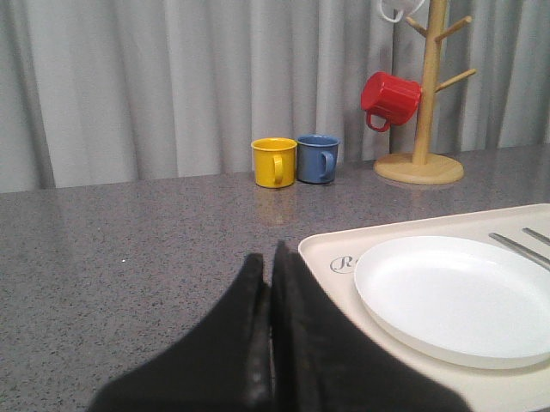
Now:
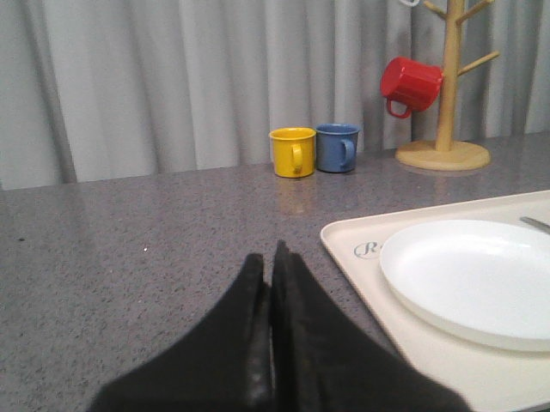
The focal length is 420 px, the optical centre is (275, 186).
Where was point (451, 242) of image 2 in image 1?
[424, 258]
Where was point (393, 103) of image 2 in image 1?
[372, 117]
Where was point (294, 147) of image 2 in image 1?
[275, 157]
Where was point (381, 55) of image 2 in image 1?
[362, 69]
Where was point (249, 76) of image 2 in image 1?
[232, 86]
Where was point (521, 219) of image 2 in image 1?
[490, 235]
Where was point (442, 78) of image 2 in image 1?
[420, 94]
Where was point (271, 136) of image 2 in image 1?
[253, 146]
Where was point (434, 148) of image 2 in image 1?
[411, 161]
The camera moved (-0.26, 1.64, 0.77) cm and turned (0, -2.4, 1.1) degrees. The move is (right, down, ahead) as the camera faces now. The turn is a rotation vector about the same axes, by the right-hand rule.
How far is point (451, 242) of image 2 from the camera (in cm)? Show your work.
Same point in image 1: (424, 258)
Lens distortion: small
Corrected for the turn = (424, 258) rotated by (0, 2.4, -1.1) degrees = (446, 256)
Disparity in y = 256 - 242 = 14 px
Pixels from centre = 256 - 186 = 70 px
Depth = (focal length * move down - pixels from centre * move ahead) / disparity = (420 * 1.64 - 70 * 0.77) / 14 = (688.8 - 53.9) / 14 = 634.9 / 14 = 45.4 cm
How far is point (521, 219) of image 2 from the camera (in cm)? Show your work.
Same point in image 1: (490, 235)
Lens distortion: small
Corrected for the turn = (490, 235) rotated by (0, 2.4, -1.1) degrees = (514, 232)
Disparity in y = 232 - 219 = 13 px
Pixels from centre = 232 - 186 = 46 px
Depth = (focal length * move down - pixels from centre * move ahead) / disparity = (420 * 1.64 - 46 * 0.77) / 13 = (688.8 - 35.42) / 13 = 653.38 / 13 = 50.3 cm
